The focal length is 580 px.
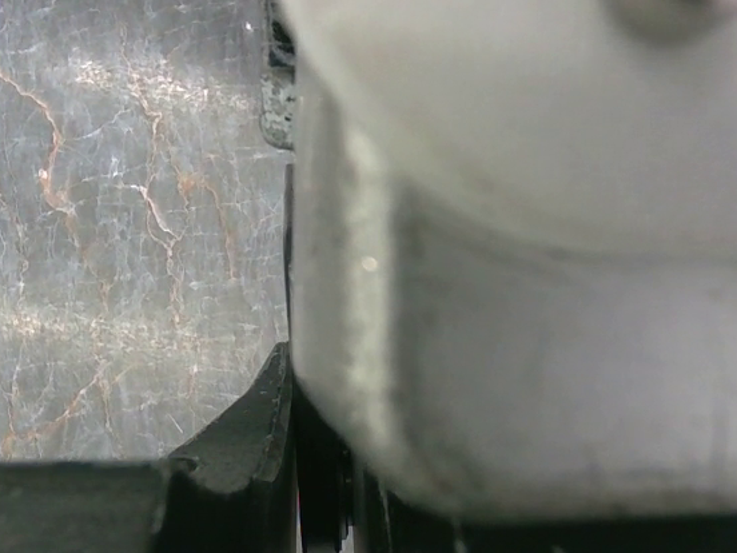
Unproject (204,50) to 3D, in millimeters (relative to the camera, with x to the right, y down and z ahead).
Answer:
(-104, -143, 361)

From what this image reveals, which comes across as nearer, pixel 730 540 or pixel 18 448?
pixel 730 540

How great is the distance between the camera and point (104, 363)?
0.366 metres

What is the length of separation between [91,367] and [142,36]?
21.5 cm

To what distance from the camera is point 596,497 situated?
3.4cm

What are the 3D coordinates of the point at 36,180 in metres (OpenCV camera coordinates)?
(-0.214, -0.062, 0.359)

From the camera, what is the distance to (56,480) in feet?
0.106

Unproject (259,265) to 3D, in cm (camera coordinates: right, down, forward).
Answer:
(-7.1, -0.7, 36.9)

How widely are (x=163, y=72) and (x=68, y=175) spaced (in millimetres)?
90

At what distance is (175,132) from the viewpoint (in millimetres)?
362

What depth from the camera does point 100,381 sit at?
366 millimetres

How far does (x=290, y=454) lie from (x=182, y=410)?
30.5 cm

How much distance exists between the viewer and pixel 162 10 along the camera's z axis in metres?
0.359

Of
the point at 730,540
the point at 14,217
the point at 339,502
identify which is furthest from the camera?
the point at 14,217

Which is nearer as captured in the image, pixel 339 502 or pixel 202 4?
pixel 339 502

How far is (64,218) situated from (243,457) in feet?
1.120

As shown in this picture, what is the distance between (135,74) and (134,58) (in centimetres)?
1.0

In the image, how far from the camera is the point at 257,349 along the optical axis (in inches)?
14.59

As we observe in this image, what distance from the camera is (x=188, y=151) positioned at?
14.30 inches

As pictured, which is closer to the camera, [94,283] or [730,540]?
[730,540]

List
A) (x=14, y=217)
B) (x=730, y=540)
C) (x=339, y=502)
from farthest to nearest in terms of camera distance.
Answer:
(x=14, y=217) > (x=339, y=502) > (x=730, y=540)

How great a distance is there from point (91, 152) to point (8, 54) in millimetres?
81

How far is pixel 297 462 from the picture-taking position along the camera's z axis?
0.105m
